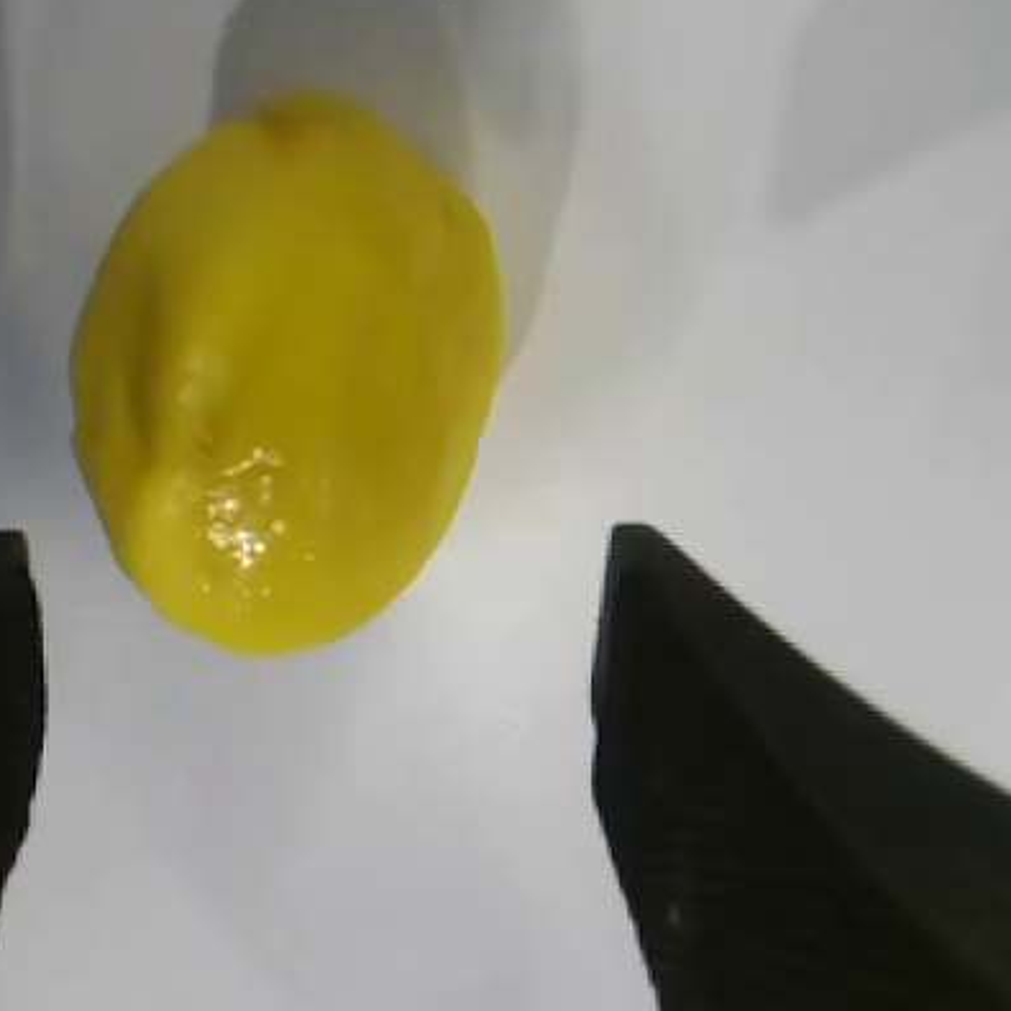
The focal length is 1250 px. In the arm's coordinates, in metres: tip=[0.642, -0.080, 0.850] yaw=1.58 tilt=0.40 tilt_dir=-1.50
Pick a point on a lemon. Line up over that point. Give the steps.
Lemon: at (285, 369)
Where the gripper would land: (391, 484)
Gap right in the picture ≈ -0.012 m
Gap up in the picture ≈ 0.013 m
Picture right, in the arm's axes = (cos(yaw), sin(yaw)) = (cos(1.58), sin(1.58)) = (-0.009, 1.000)
Picture up, in the arm's axes = (-sin(yaw), cos(yaw)) = (-1.000, -0.009)
Move = gap right × picture right + gap up × picture up = -0.012 × (-0.009, 1.000) + 0.013 × (-1.000, -0.009) = (-0.013, -0.012) m
Goal = tip + move = (0.642, -0.080) + (-0.013, -0.012) = (0.629, -0.092) m
Distance to move = √((-0.013)² + (-0.012)²) = 0.018 m
Lined up before moving (within 0.02 m)? 0.018 < 0.02, so yes
